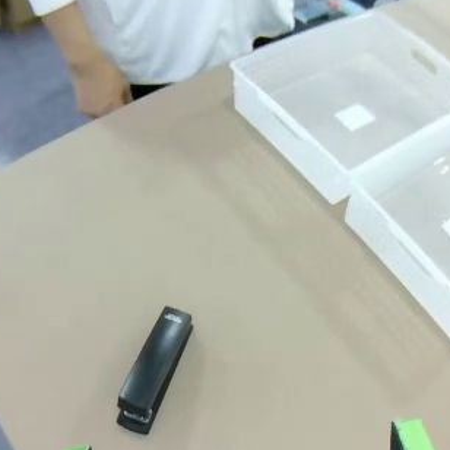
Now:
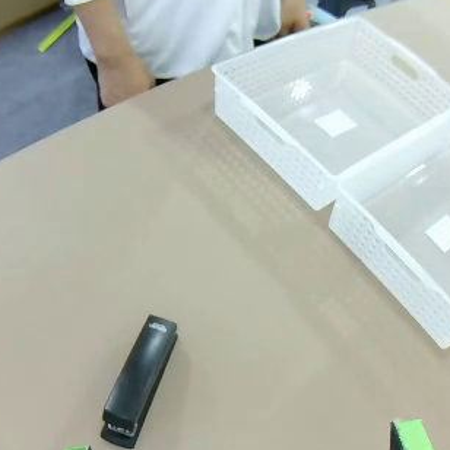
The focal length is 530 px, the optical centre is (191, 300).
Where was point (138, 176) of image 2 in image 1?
[157, 170]
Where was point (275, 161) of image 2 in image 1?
[292, 155]
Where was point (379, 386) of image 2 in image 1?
[389, 378]
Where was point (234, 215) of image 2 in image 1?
[251, 209]
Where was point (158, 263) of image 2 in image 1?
[176, 256]
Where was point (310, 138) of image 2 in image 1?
[328, 132]
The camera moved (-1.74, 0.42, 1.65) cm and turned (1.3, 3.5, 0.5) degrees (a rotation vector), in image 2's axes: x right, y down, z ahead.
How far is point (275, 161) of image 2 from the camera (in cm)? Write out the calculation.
Match in image 1: (292, 155)
Lens distortion: too large to triangulate
Depth ≈ 61.0 cm
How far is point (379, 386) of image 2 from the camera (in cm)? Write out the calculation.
Match in image 1: (389, 378)
Lens distortion: too large to triangulate
Depth ≈ 51.0 cm
